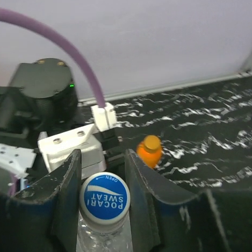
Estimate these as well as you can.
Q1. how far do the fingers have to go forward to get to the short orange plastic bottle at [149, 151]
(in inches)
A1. 8.0

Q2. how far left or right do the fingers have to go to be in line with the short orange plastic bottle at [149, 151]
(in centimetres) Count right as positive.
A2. 10.8

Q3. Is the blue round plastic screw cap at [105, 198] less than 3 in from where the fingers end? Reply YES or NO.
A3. YES

